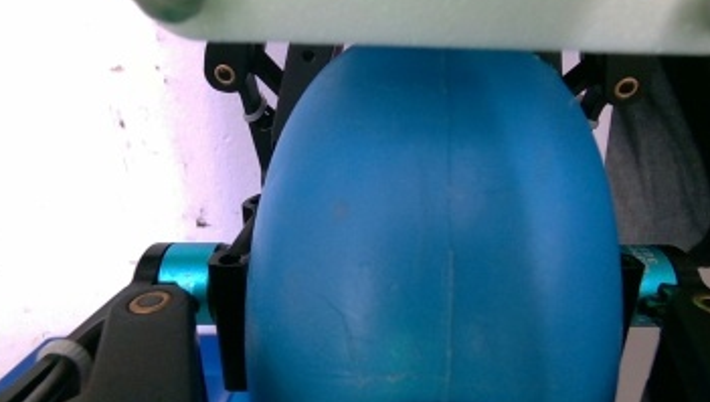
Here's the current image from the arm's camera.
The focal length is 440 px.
Input: I need the actual distance from the bottle at column 433, row 243 to pixel column 193, row 45, not the on-screen one.
Output: 23.5 cm
Input: How far from the camera would you say the bottle at column 433, row 243 is?
Output: 6.3 cm
Input: Please give distance of pixel column 114, row 122 from pixel column 444, row 243.
Output: 26.3 cm
Input: Depth of pixel column 342, row 150 from the viewer?
Output: 6.8 cm
